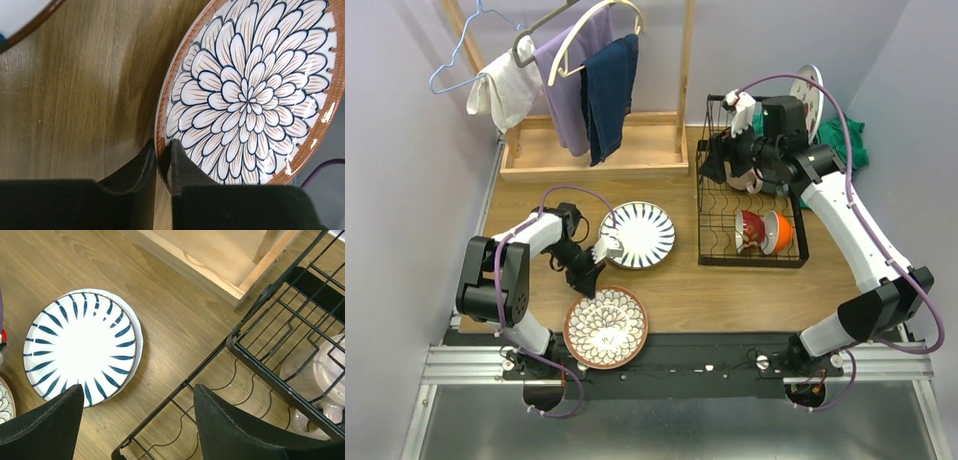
Tell me whether the jaws would still fall short of the pale mug at pixel (333, 372) once pushed 8 inches along their axis. Yes or no?
Answer: no
The pale mug at pixel (333, 372), left or right of the fingertips, and how much in inches? Number only. Count left as positive.
Answer: -8.3
